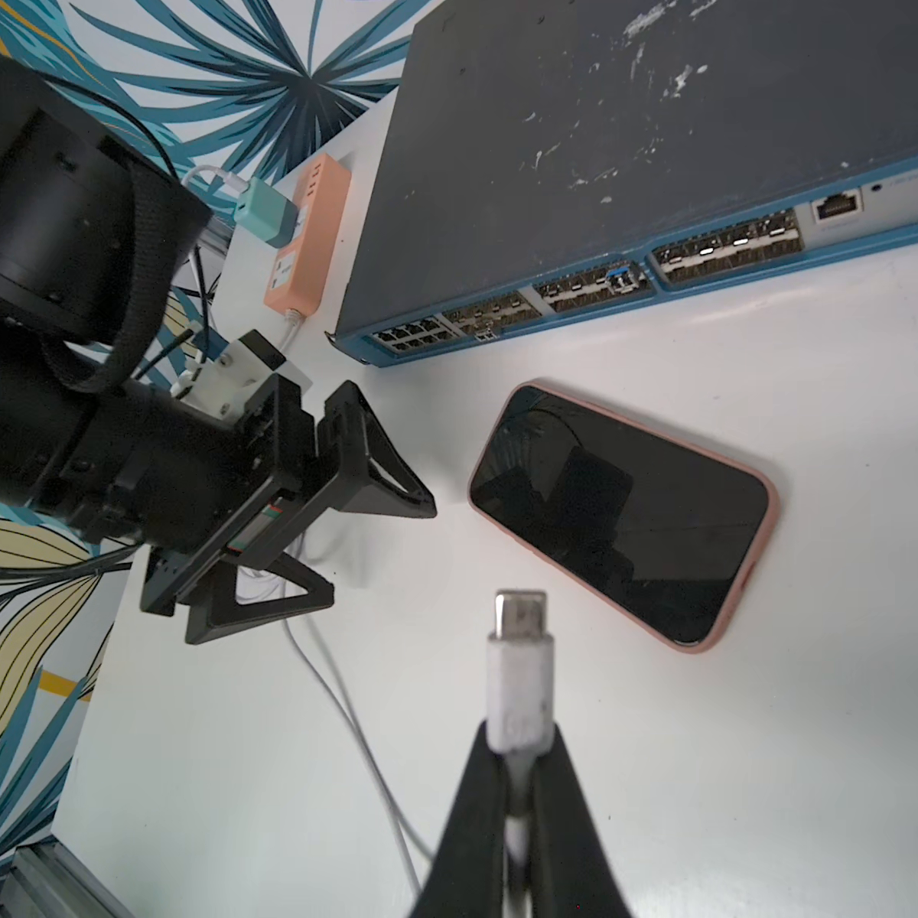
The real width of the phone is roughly 0.074 m.
